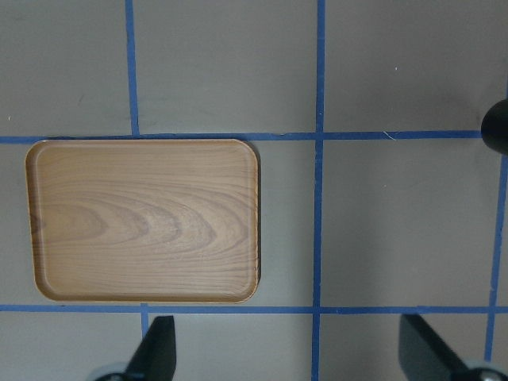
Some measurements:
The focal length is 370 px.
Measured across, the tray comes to 31.2 centimetres.
